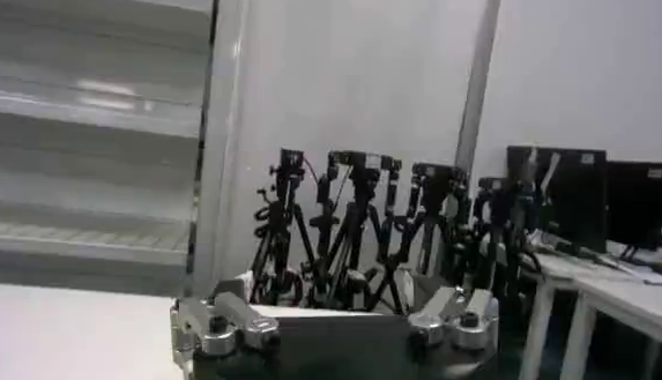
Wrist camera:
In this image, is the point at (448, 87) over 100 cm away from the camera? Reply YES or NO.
YES
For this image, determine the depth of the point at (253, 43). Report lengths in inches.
61.0 in
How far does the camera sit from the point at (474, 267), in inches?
55.7 in
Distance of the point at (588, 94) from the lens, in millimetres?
1846 mm
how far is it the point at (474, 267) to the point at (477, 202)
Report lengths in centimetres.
26.7 cm
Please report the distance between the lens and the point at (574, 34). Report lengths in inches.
70.7 in
